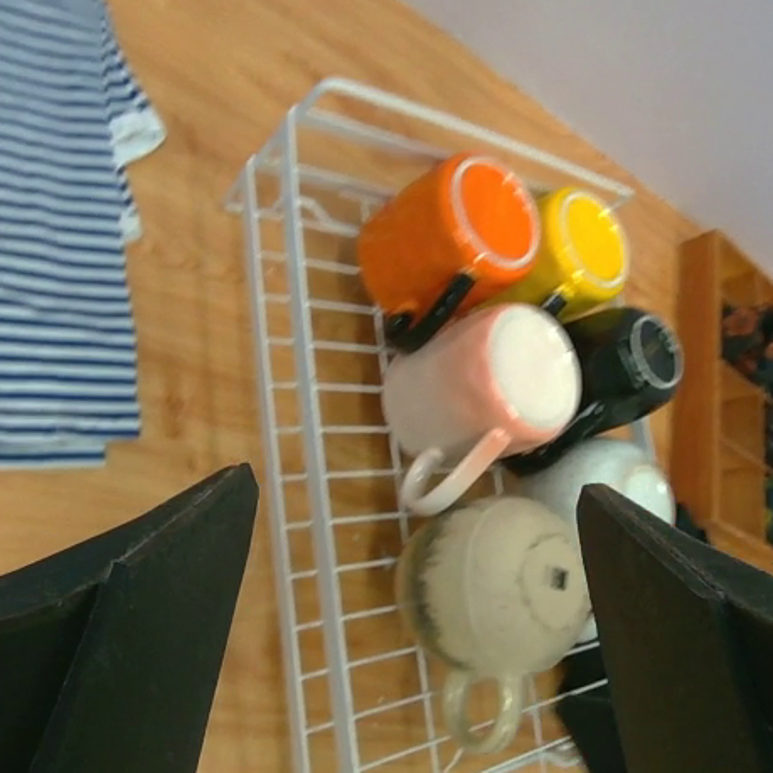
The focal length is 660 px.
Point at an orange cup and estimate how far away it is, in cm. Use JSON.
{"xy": [458, 234], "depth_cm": 36.3}
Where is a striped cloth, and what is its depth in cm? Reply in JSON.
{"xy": [9, 108], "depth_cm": 34.8}
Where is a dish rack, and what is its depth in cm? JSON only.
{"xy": [371, 743], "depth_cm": 40.3}
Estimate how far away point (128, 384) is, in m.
0.353
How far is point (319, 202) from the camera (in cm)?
47.2
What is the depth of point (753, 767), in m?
0.071
